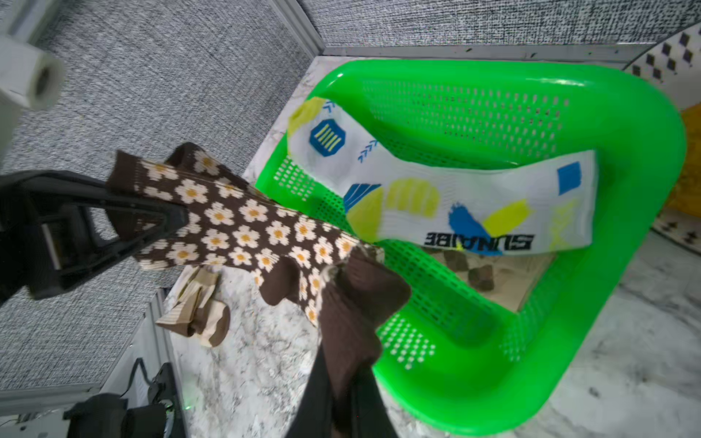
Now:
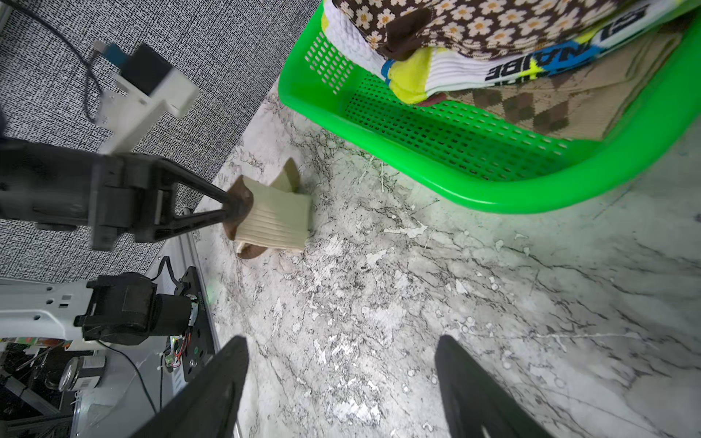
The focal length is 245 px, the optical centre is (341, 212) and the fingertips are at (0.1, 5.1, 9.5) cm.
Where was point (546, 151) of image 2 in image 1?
[479, 304]
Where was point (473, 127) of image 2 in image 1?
[422, 264]
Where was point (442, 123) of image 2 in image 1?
[397, 253]
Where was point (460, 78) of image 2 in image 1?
[406, 235]
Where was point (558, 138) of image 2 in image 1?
[487, 300]
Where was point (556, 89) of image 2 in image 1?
[481, 257]
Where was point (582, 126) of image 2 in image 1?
[503, 296]
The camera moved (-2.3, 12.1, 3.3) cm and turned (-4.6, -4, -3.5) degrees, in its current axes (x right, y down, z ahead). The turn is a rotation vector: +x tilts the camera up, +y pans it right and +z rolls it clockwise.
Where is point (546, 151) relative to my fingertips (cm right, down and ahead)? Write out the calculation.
Match in image 1: (479, 304)
Lens distortion: small, but non-square pixels can throw off triangulation
Depth: about 20.5 cm
Right of the camera: about 17.2 cm
Down from the camera: about -4.8 cm
Offset = (right, down, depth) - fingertips = (17.2, -4.8, 20.5) - (0.1, 5.1, 9.5) = (17.1, -9.9, 11.0) cm
Between the fingers? no
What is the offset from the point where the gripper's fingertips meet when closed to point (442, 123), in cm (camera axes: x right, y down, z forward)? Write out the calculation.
Match in image 1: (397, 253)
Lens distortion: small, but non-square pixels can throw off triangulation
Depth: about 27.7 cm
Right of the camera: about 11.5 cm
Down from the camera: about -9.3 cm
Offset = (right, down, depth) - fingertips = (11.5, -9.3, 27.7) - (0.1, 5.1, 9.5) = (11.4, -14.4, 18.2) cm
Between the fingers? no
